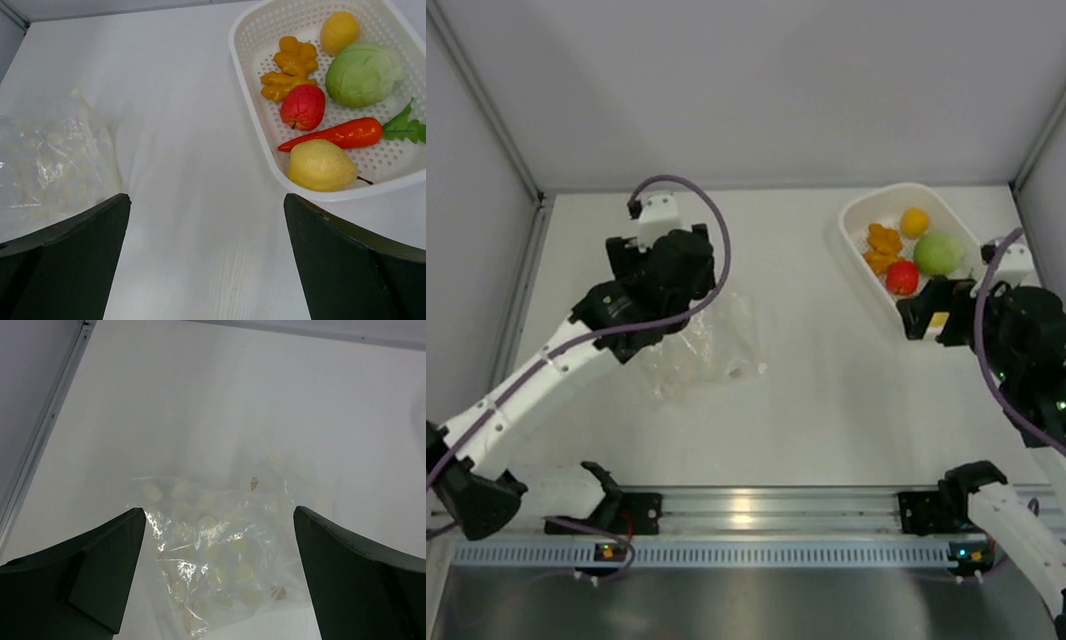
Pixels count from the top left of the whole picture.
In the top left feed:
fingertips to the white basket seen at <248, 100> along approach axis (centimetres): 23.0
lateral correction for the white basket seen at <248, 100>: right
